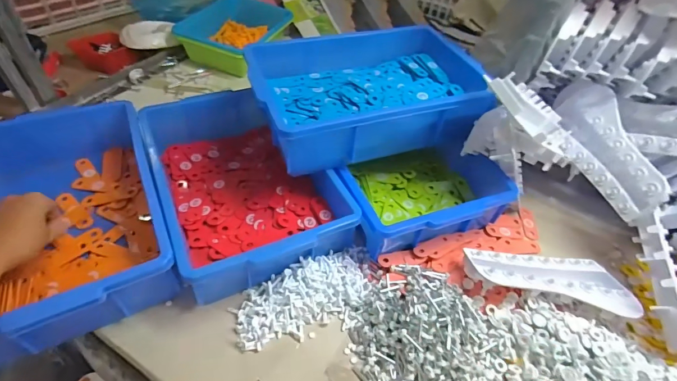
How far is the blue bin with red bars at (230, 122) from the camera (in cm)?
59.1
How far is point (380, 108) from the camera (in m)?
0.582
